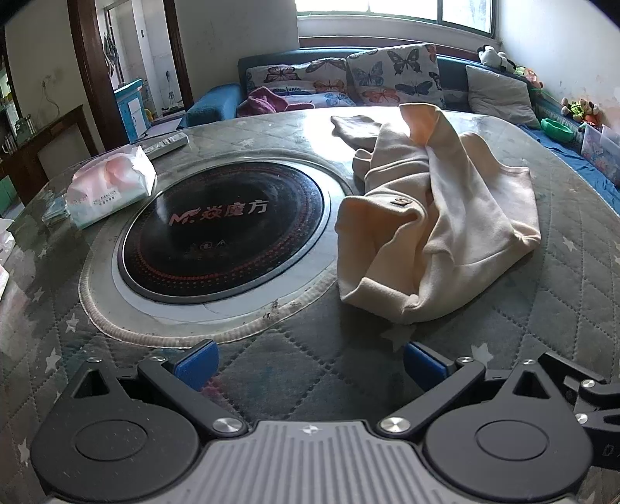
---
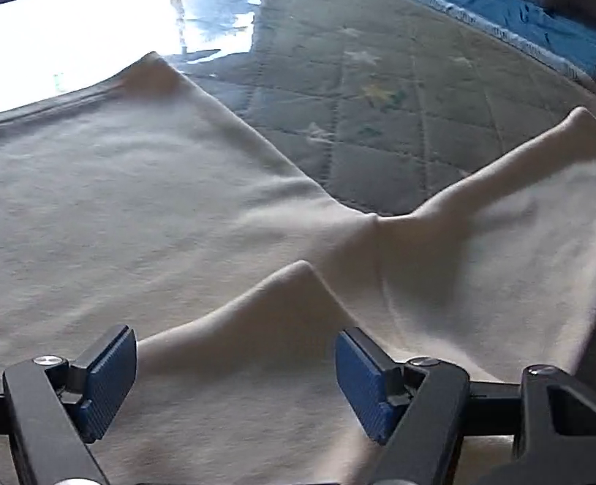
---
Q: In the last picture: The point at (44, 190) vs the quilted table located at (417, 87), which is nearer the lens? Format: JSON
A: {"answer": "point at (44, 190)"}
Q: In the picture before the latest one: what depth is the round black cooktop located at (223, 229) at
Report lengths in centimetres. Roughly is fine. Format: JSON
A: {"answer_cm": 27}
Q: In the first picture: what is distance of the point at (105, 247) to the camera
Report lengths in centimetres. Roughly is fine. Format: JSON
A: {"answer_cm": 26}
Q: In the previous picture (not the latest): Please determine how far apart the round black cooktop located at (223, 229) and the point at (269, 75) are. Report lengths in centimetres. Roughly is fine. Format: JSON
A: {"answer_cm": 164}
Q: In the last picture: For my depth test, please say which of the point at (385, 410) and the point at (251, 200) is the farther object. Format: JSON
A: {"answer": "point at (251, 200)"}
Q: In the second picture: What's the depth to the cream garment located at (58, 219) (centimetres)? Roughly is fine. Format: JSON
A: {"answer_cm": 22}
